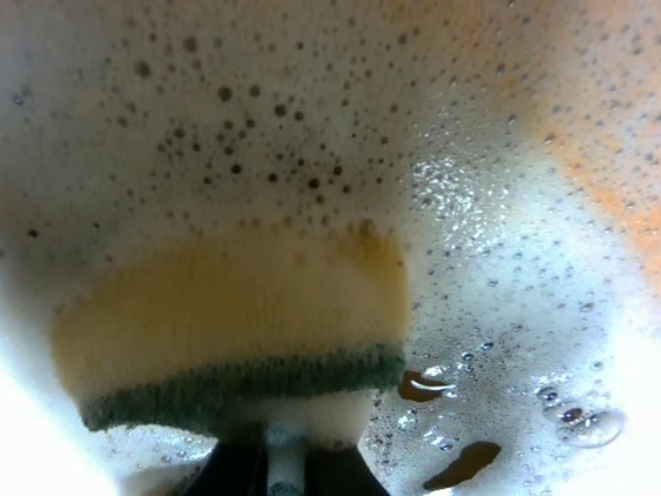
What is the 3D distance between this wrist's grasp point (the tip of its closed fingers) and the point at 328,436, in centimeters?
2.4

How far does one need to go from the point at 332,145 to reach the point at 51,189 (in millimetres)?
36

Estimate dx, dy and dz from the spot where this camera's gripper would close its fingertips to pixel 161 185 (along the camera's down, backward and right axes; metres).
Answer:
(-0.043, 0.039, -0.011)

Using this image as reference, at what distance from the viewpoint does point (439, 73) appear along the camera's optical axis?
0.174 feet

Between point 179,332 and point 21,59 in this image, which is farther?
point 179,332

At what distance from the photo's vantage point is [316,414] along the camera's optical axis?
0.076 meters

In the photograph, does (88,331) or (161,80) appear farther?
(88,331)

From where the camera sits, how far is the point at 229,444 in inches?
2.66

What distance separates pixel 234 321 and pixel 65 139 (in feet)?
0.117

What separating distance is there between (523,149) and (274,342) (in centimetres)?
4.5

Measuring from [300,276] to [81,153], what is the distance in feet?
0.112

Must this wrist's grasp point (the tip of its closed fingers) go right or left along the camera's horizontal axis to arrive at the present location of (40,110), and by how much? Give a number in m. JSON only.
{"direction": "left", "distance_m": 0.023}

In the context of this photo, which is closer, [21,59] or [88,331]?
[21,59]

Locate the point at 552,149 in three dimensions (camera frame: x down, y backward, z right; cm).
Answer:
(-1.3, -6.1, 2.9)

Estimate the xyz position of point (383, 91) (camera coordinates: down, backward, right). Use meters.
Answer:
(-0.018, -0.053, 0.006)

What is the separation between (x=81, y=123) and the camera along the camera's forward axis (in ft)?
0.162

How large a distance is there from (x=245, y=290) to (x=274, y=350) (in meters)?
0.012

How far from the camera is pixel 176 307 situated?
0.068m

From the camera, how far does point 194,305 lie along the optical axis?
0.224 feet

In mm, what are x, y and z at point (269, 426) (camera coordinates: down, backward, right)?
(30, -74, -10)

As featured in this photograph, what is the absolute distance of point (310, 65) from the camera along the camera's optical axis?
0.051m

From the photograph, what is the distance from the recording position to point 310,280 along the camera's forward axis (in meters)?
0.068

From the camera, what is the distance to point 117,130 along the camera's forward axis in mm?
51
